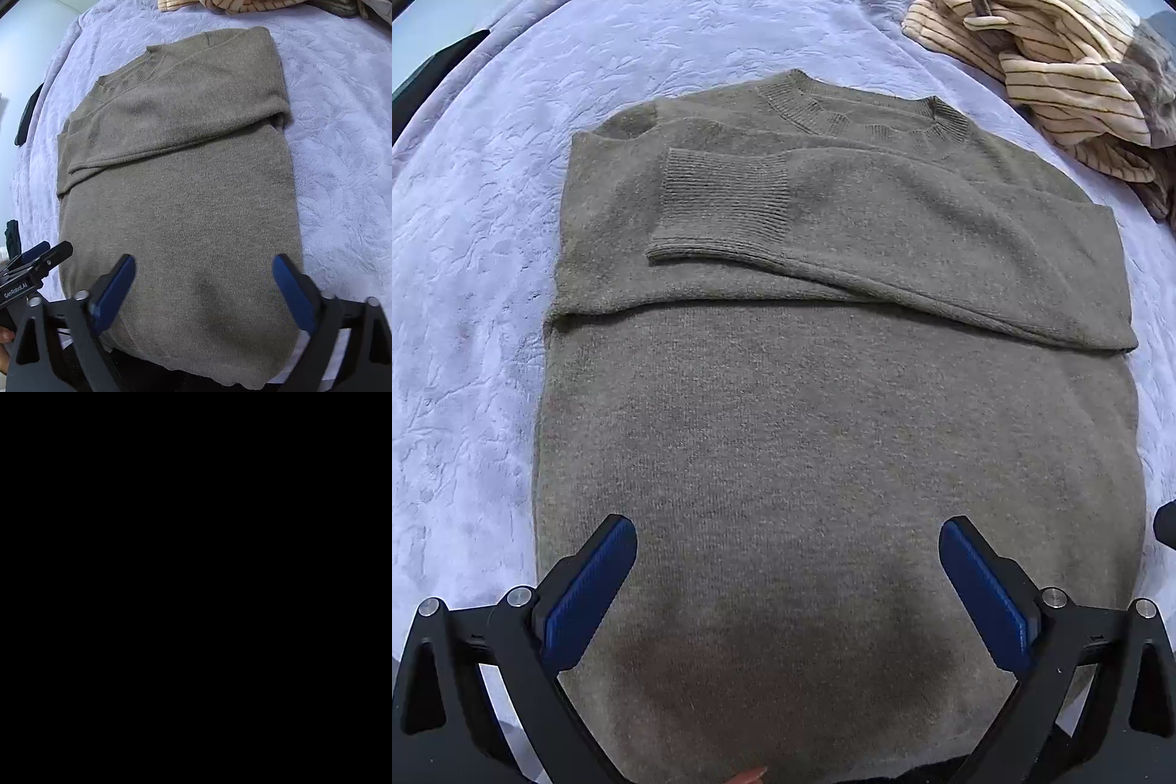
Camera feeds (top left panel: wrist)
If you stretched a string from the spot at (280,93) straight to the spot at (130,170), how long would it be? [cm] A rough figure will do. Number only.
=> 20
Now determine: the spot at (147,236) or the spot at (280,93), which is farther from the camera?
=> spot at (147,236)
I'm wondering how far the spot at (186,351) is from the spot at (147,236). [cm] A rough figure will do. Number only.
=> 16
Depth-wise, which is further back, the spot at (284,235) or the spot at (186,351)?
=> spot at (186,351)
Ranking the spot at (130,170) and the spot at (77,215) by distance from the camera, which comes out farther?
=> spot at (77,215)
